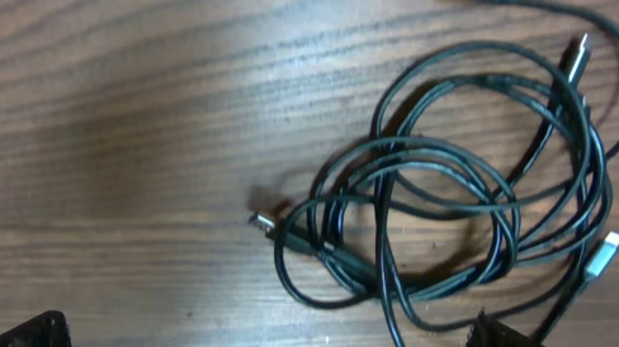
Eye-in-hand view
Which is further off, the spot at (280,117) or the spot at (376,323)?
the spot at (376,323)

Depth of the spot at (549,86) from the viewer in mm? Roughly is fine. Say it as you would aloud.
two hundred thirty-eight millimetres

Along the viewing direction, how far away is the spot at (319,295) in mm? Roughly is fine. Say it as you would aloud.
two hundred forty-two millimetres

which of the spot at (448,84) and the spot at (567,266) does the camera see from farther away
the spot at (567,266)

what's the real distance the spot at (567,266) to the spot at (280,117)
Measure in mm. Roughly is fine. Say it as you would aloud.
two hundred six millimetres

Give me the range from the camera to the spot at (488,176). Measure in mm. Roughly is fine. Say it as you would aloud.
two hundred forty-four millimetres

